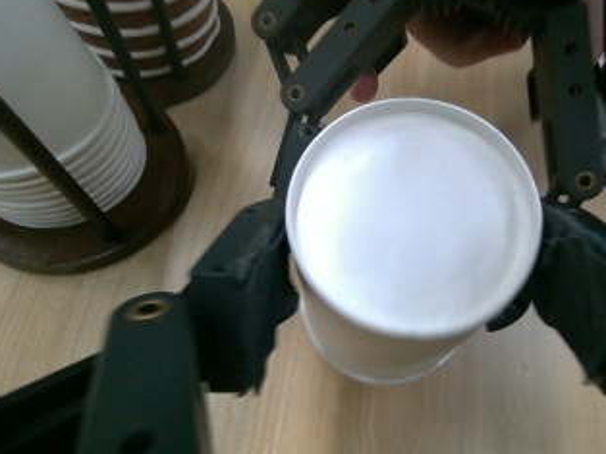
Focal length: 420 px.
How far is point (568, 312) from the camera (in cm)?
8.1
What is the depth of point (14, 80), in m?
0.136
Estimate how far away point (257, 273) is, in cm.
7.4
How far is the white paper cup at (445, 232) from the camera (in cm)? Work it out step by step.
Physical size ≈ 5.0 cm
Endpoints: (296, 259), (541, 215)
Apparent size = √((541 − 296)² + (259 − 215)²) = 249 px
Distance = focal length × physical size ÷ apparent size = 420 × 5.0 ÷ 249 = 8.4 cm
